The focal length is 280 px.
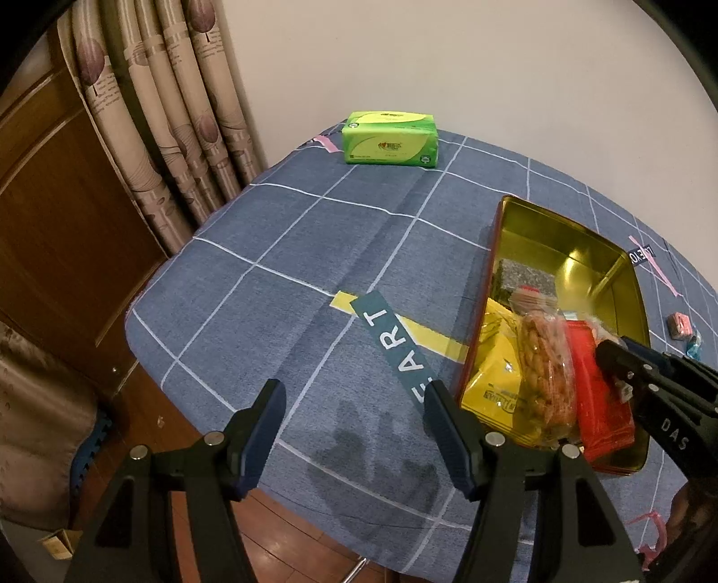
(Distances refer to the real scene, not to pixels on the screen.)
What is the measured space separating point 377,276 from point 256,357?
0.418 feet

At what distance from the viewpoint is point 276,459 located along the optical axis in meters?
0.170

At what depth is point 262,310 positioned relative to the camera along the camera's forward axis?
0.240m

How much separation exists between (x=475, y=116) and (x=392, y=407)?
51.2cm

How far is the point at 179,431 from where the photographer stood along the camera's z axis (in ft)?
2.175

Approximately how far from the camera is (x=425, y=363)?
203mm

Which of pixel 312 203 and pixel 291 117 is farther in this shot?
pixel 291 117

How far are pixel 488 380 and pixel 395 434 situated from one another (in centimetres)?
7.3

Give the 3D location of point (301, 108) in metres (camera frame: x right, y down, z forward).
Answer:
(-0.132, -0.506, 0.552)

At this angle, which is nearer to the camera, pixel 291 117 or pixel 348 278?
pixel 348 278

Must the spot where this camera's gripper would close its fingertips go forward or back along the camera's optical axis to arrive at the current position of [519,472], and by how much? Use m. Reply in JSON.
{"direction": "back", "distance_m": 0.077}

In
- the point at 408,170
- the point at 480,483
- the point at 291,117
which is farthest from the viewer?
the point at 291,117

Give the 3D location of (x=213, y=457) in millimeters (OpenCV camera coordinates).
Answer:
(-39, 42, 62)

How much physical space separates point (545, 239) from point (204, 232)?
419 millimetres

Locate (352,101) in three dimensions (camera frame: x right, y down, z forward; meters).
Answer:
(-0.002, -0.457, 0.481)

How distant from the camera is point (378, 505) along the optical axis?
0.487 ft

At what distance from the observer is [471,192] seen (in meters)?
0.316

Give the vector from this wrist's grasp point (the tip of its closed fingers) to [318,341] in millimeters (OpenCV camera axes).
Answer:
(-28, -9, 87)

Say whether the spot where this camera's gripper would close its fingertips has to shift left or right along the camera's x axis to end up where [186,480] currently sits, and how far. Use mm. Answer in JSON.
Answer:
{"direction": "left", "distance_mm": 42}

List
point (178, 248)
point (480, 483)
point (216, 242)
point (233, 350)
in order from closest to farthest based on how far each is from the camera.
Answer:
point (480, 483) → point (233, 350) → point (216, 242) → point (178, 248)

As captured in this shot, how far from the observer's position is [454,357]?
20.3 cm

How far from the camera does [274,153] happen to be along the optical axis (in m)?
0.723

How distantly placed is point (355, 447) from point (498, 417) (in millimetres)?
97

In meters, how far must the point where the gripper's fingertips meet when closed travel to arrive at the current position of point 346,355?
0.079

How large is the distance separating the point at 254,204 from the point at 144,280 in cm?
57.8

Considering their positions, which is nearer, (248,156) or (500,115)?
(500,115)

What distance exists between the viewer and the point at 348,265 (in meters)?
0.259
